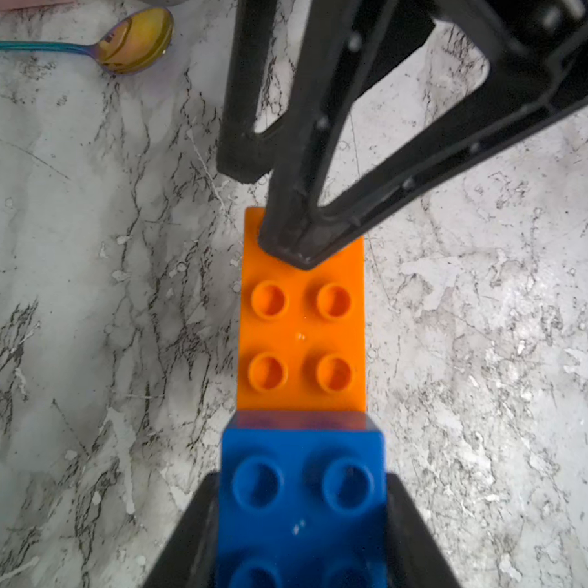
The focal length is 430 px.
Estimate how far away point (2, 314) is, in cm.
22.1
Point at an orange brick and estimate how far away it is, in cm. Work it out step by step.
Location: (303, 311)
Endpoints: (240, 308), (364, 310)
Span in pixels = sqrt((364 - 240)^2 + (310 - 308)^2) = 124 px
Actual span: about 2.9 cm
Depth = focal length * actual span / span in pixels = 430 * 2.9 / 124 = 10.1 cm
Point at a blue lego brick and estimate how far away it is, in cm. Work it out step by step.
Location: (303, 481)
Endpoints: (219, 515), (385, 517)
Span in pixels = sqrt((385 - 219)^2 + (517 - 515)^2) = 166 px
Actual span: about 2.9 cm
Depth = focal length * actual span / span in pixels = 430 * 2.9 / 166 = 7.5 cm
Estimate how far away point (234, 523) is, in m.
0.075
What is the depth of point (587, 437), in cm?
21.9
